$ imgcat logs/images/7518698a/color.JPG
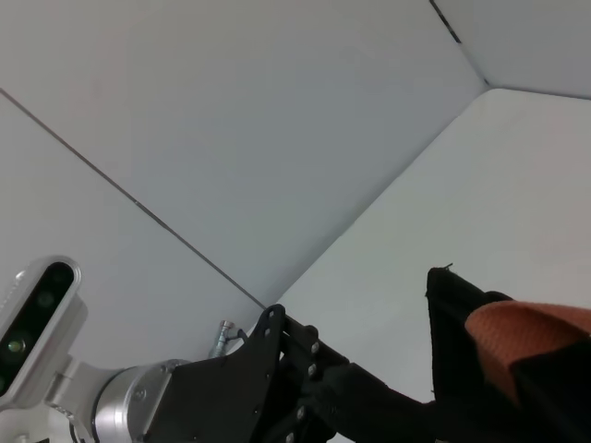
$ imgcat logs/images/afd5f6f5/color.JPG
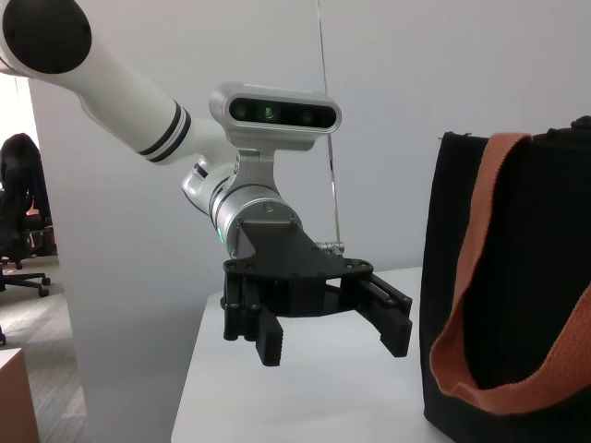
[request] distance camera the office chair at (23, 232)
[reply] Close to 382.6 cm.
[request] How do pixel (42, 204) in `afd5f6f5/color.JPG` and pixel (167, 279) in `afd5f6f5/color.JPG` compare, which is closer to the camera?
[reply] Closer: pixel (167, 279) in `afd5f6f5/color.JPG`
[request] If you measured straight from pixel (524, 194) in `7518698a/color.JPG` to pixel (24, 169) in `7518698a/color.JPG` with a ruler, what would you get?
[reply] Roughly 51.3 cm in a straight line.
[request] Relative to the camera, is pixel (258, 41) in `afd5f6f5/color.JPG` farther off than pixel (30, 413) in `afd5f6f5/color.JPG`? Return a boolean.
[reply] false
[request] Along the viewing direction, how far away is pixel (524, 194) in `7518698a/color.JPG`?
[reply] Depth: 54.9 cm.
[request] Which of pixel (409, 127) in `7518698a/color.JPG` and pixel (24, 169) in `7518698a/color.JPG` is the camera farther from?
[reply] Pixel (409, 127) in `7518698a/color.JPG`, by depth.
